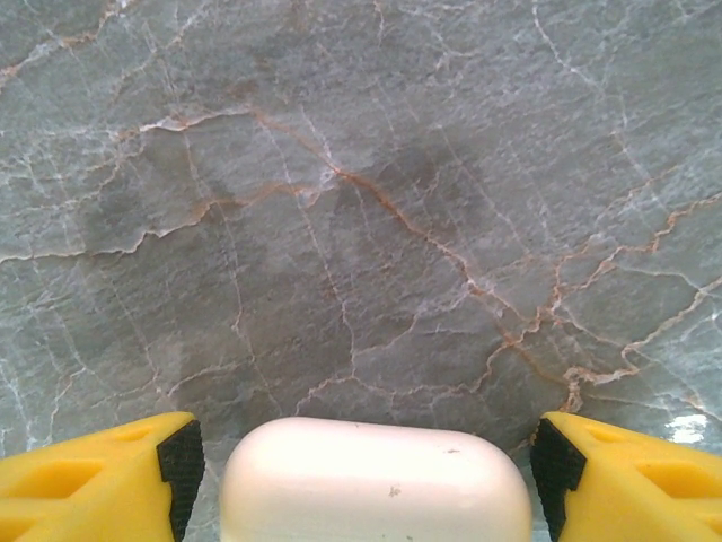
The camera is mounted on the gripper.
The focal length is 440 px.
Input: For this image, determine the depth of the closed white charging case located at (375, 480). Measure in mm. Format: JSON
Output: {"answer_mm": 77}
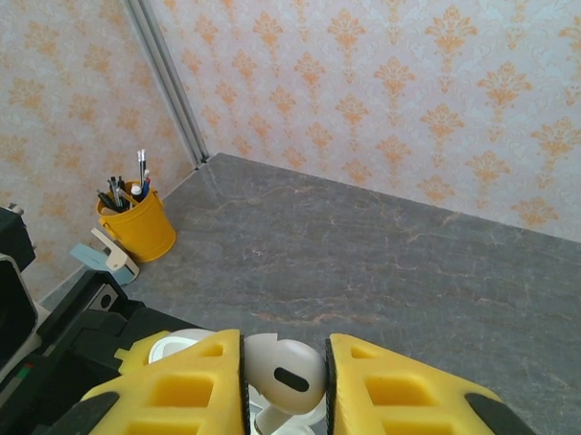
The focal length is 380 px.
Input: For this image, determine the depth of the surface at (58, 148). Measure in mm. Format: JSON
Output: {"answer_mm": 679}
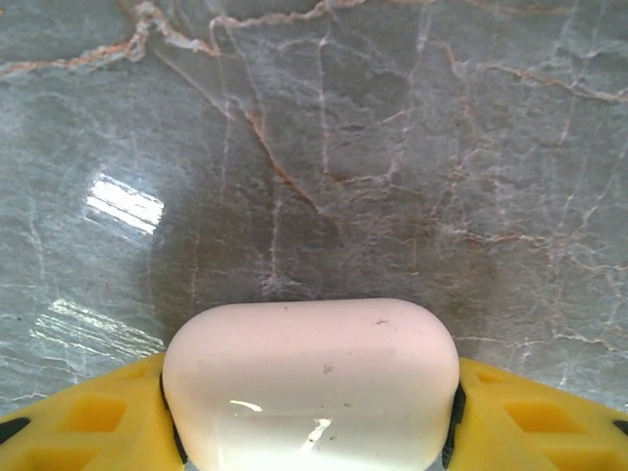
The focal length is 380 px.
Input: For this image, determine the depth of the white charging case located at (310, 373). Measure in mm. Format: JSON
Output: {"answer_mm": 69}
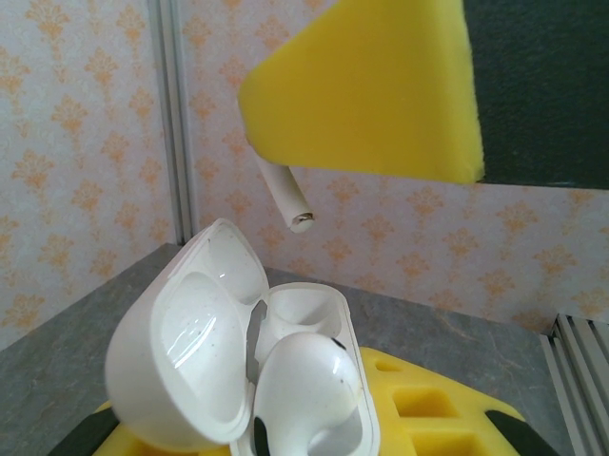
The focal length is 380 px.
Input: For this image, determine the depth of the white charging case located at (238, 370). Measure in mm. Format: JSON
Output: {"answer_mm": 62}
